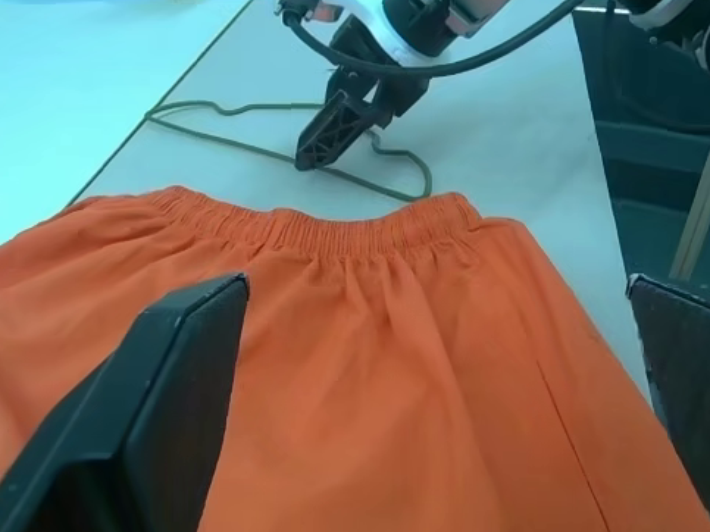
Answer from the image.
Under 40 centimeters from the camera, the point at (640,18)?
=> Yes
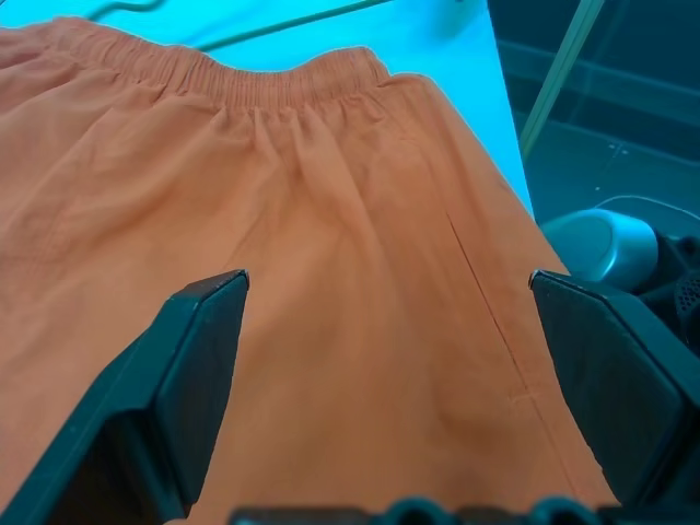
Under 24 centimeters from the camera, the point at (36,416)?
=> Yes
